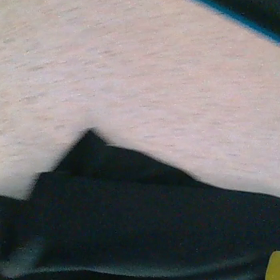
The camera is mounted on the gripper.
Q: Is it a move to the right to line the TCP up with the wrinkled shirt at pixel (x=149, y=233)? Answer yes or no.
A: yes
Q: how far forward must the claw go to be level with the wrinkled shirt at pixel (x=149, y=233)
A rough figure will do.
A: Estimated 17 centimetres.
